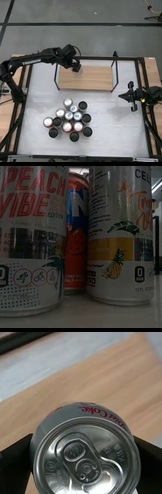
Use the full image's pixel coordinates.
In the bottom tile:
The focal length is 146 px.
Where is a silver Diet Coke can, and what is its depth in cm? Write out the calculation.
Location: (86, 456)
Endpoints: (29, 448), (137, 448)
Size in the image = 137 − 29 = 108 px
True size ≈ 5.7 cm
Distance from the camera = focal length × true size ÷ size in the image = 146 × 5.7 ÷ 108 = 7.7 cm
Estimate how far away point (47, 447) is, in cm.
7.5
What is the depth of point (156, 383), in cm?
28.2
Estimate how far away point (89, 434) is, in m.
0.07
